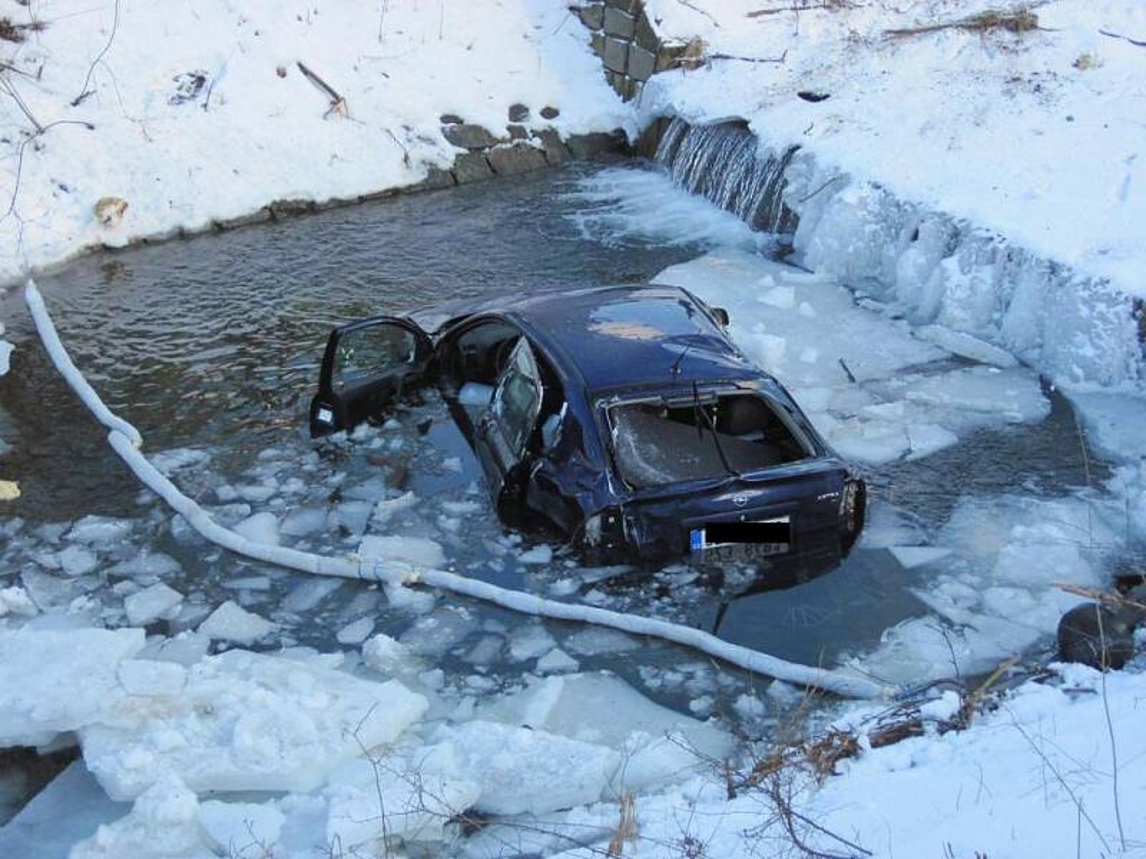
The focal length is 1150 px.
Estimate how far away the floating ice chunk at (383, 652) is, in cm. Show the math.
Endpoints: (361, 654), (411, 655)
Actual span ≈ 26.5 cm
Span in the image = sqrt((411 - 361)^2 + (655 - 654)^2) = 50 px
Depth = focal length * actual span / span in the image = 1150 * 26.5 / 50 = 609.5 cm
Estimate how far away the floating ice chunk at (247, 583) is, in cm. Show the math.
Endpoints: (224, 583), (271, 583)
Actual span ≈ 27.8 cm
Span in the image = 271 - 224 = 47 px
Depth = focal length * actual span / span in the image = 1150 * 27.8 / 47 = 680.2 cm
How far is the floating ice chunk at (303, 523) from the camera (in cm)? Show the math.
Endpoints: (280, 524), (326, 520)
Actual span ≈ 29.8 cm
Span in the image = sqrt((326 - 280)^2 + (524 - 520)^2) = 46 px
Depth = focal length * actual span / span in the image = 1150 * 29.8 / 46 = 745.0 cm
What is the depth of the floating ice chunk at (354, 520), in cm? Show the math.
Endpoints: (330, 515), (372, 515)
Actual span ≈ 27.1 cm
Span in the image = 372 - 330 = 42 px
Depth = focal length * actual span / span in the image = 1150 * 27.1 / 42 = 742.0 cm
